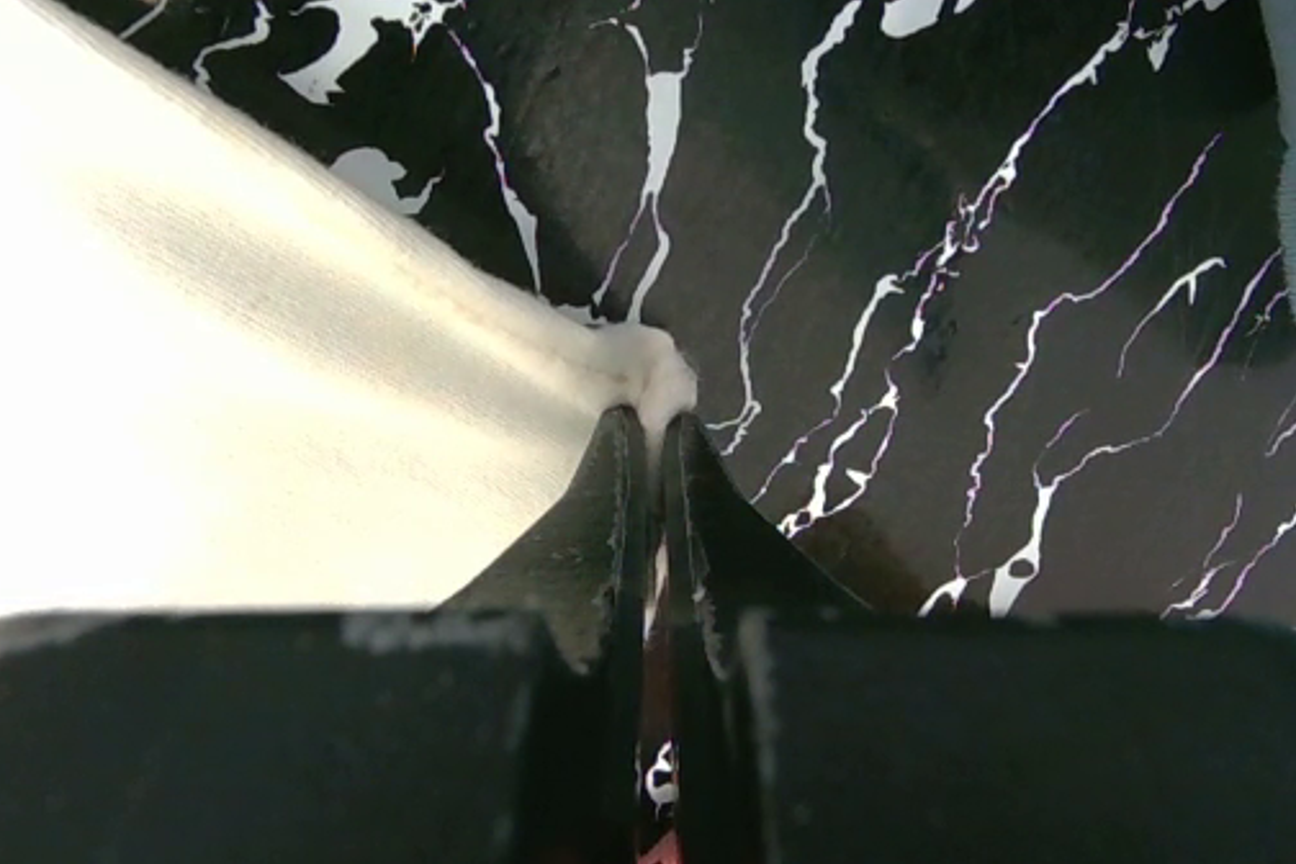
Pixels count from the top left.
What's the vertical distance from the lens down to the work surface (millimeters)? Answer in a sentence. The camera is 121 mm above the work surface.
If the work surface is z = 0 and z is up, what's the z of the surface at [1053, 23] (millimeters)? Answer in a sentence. Measured up from the work surface, the surface at [1053, 23] is at 0 mm.
